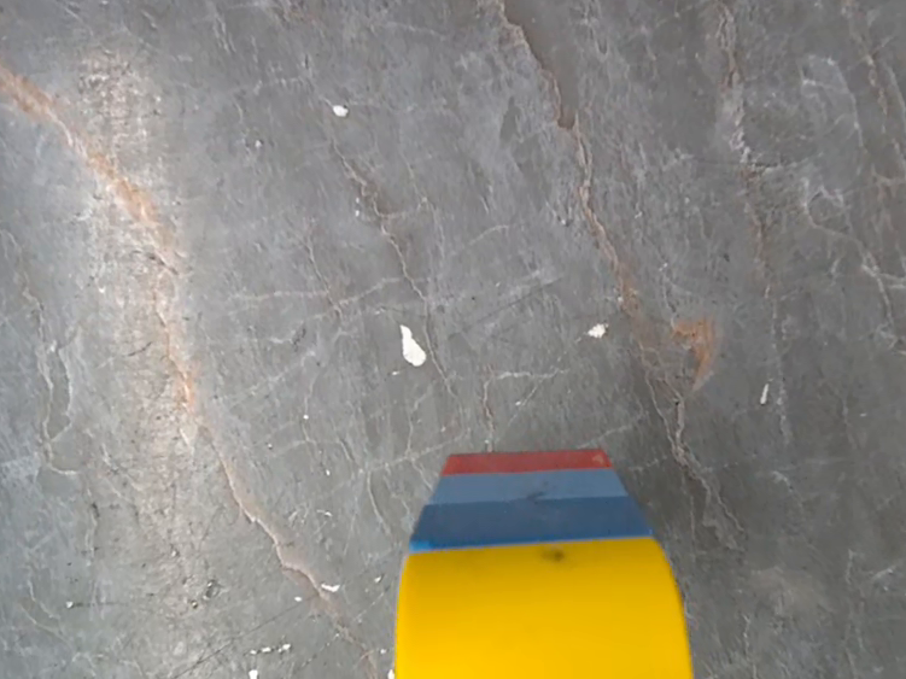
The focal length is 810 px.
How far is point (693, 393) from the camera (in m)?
0.24
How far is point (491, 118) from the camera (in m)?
0.23
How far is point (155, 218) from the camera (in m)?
0.23
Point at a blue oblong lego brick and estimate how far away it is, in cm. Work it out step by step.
Location: (529, 521)
Edge pixels: (414, 527), (640, 513)
Size in the image = √((640 − 414)² + (527 − 513)²) = 226 px
Physical size ≈ 3.1 cm
Depth = focal length × physical size / size in the image = 810 × 3.1 / 226 = 11.1 cm
